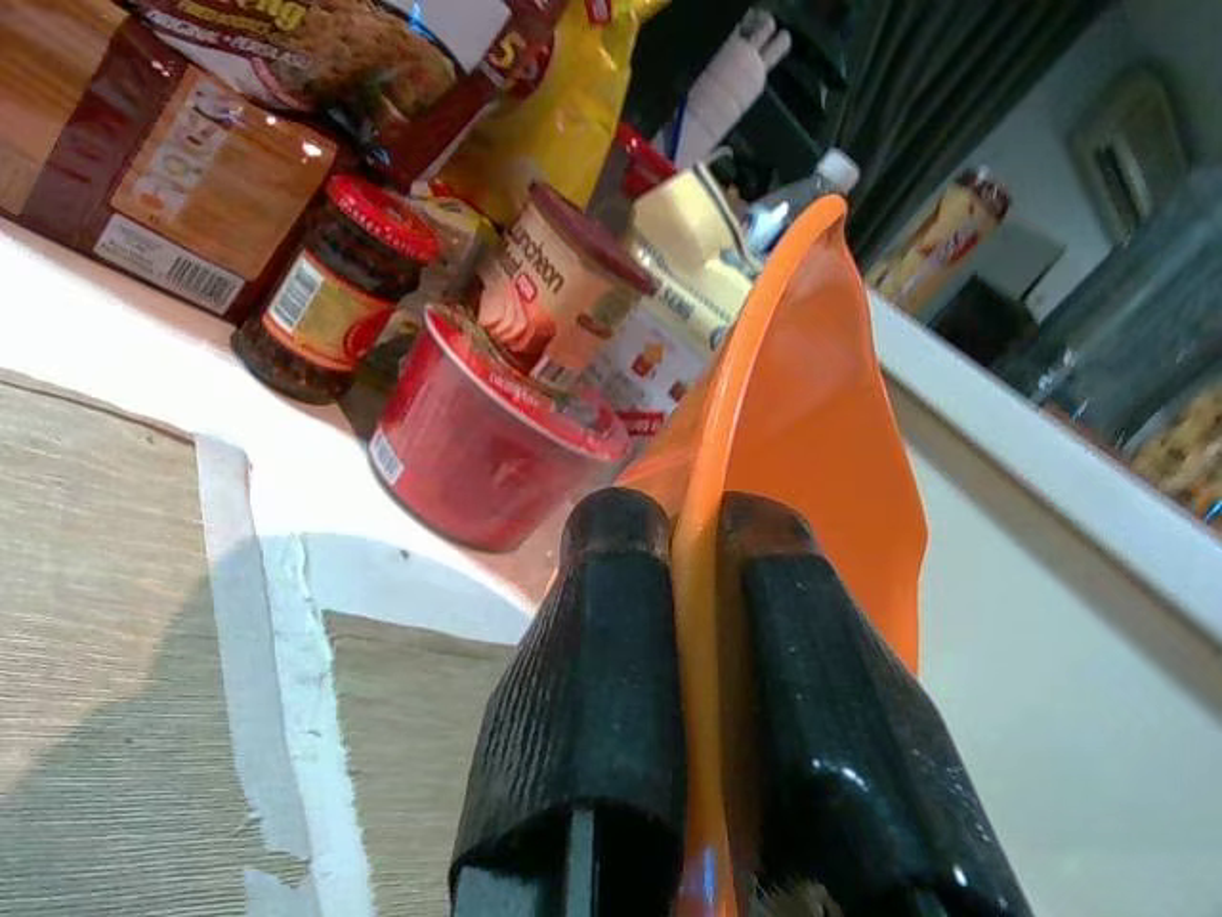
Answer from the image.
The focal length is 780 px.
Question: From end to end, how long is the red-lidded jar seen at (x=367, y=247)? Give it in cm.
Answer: 11.9 centimetres

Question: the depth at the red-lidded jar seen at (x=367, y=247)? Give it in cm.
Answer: 37.9 centimetres

